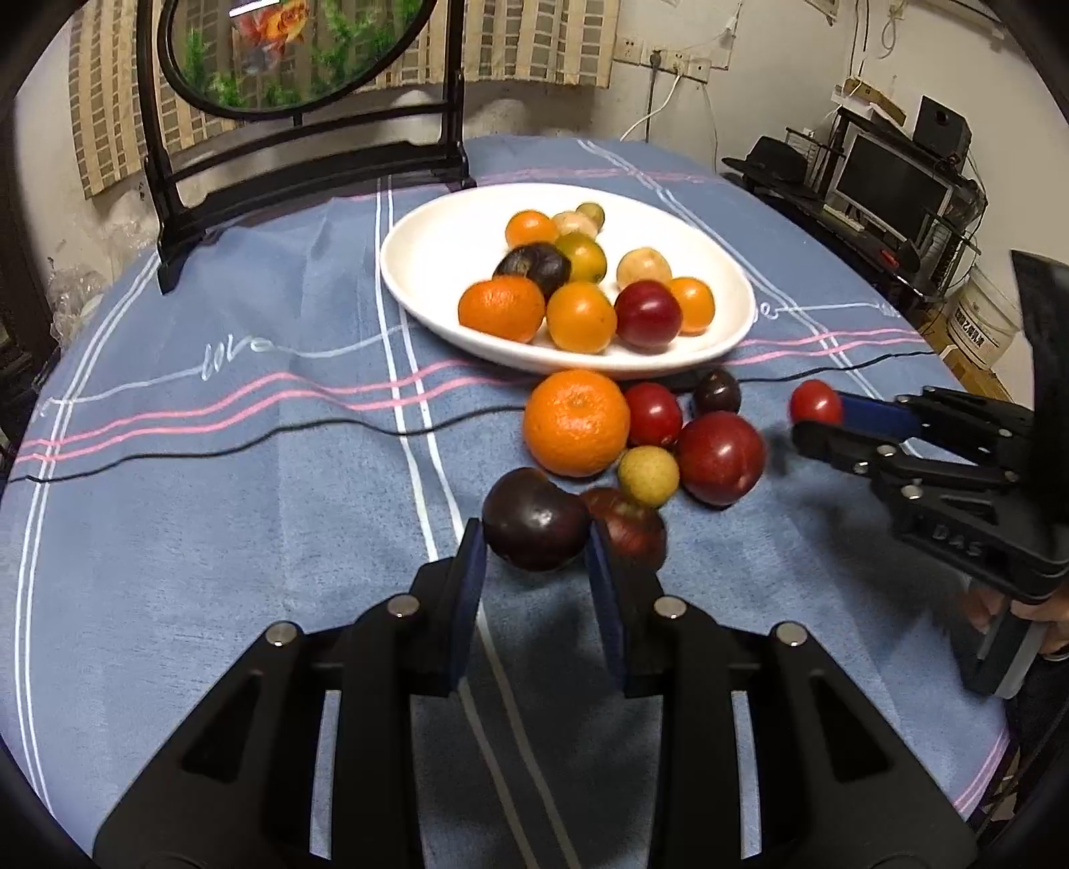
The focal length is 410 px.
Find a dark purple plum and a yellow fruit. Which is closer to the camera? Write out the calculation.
Dark purple plum: pixel (534, 518), depth ~ 10.9 cm
Yellow fruit: pixel (648, 476), depth ~ 16.3 cm
Depths: 10.9 < 16.3
Closer: dark purple plum
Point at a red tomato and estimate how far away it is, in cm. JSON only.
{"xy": [651, 415], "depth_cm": 17.7}
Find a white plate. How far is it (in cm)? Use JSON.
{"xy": [427, 267], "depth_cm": 26.2}
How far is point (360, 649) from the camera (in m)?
0.062
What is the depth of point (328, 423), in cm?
17.5
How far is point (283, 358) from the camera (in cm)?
19.9
